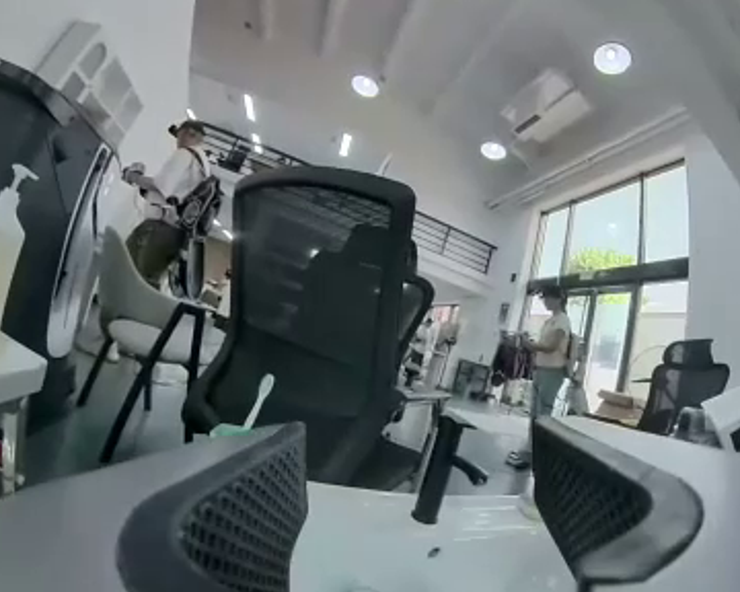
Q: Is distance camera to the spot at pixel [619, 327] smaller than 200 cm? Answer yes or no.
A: no
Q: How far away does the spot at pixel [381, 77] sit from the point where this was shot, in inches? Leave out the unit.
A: 214.3
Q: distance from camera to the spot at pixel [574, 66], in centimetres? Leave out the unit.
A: 329.5
